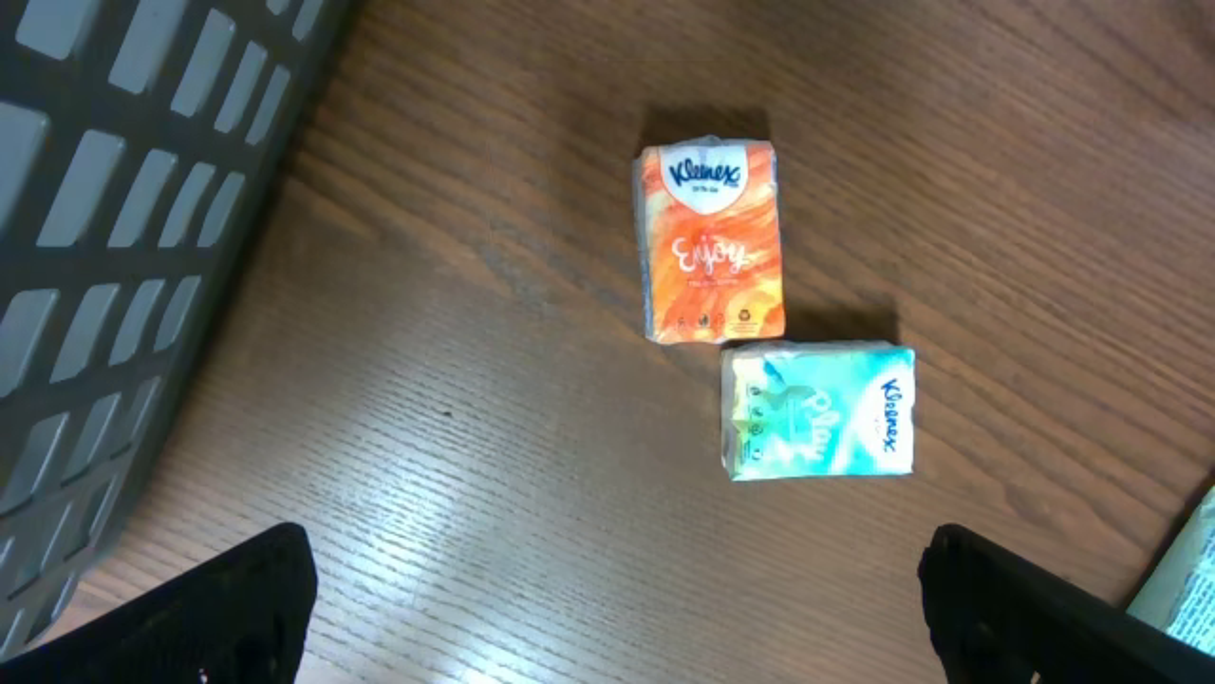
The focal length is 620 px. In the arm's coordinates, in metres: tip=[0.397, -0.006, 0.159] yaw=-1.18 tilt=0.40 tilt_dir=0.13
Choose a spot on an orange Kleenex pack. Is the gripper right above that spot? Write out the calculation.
Orange Kleenex pack: at (707, 177)
Where the gripper would land: (567, 396)
Error right in the image: about 0.051 m
Error up in the image: about 0.086 m
Image right, in the arm's axes = (cos(yaw), sin(yaw)) = (cos(-1.18), sin(-1.18)) = (0.381, -0.925)
Image up, in the arm's axes = (-sin(yaw), cos(yaw)) = (0.925, 0.381)
Move = error right * image right + error up * image up = 0.051 * (0.381, -0.925) + 0.086 * (0.925, 0.381) = (0.099, -0.014) m
Goal = tip + move = (0.397, -0.006) + (0.099, -0.014) = (0.496, -0.020) m
Distance to move = sqrt(0.099^2 + (-0.014)^2) = 0.100 m
Lined up (within 0.02 m)? 0.100 >= 0.02, so no
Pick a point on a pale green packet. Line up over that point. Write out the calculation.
Pale green packet: at (817, 398)
Where the gripper would land: (567, 396)
Error right in the image: about 0.095 m
Error up in the image: about 0.004 m
Image right, in the arm's axes = (cos(yaw), sin(yaw)) = (cos(-1.18), sin(-1.18)) = (0.381, -0.925)
Image up, in the arm's axes = (-sin(yaw), cos(yaw)) = (0.925, 0.381)
Move = error right * image right + error up * image up = 0.095 * (0.381, -0.925) + 0.004 * (0.925, 0.381) = (0.040, -0.086) m
Goal = tip + move = (0.397, -0.006) + (0.040, -0.086) = (0.437, -0.092) m
Distance to move = sqrt(0.040^2 + (-0.086)^2) = 0.095 m
Lined up already (within 0.02 m)? 0.095 >= 0.02, so no
